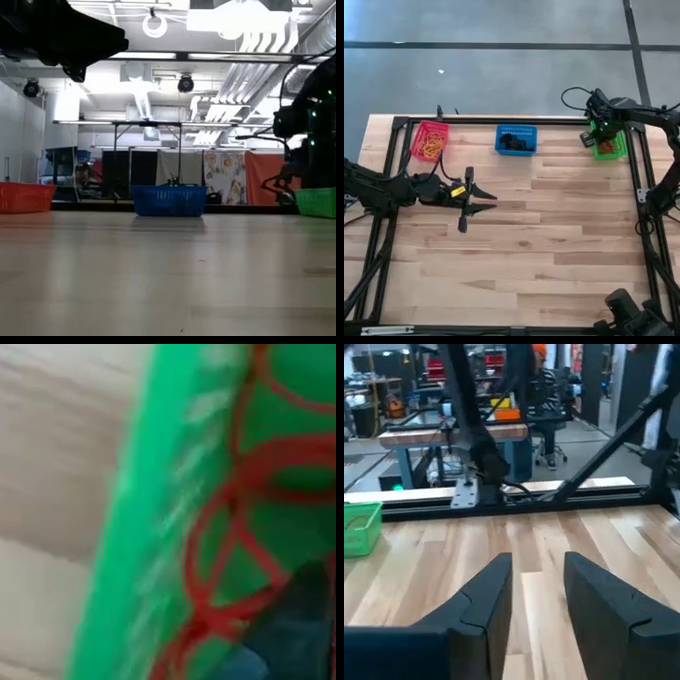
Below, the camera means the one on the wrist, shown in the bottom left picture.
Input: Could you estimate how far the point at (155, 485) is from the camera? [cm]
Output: Depth: 7.7 cm.
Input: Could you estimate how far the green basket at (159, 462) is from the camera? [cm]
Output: Depth: 7.6 cm.
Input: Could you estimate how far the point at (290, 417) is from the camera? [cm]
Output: Depth: 12.1 cm.
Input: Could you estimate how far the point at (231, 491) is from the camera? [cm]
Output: Depth: 12.4 cm.
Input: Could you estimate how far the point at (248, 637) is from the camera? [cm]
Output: Depth: 7.4 cm.
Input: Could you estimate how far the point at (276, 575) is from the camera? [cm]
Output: Depth: 12.6 cm.
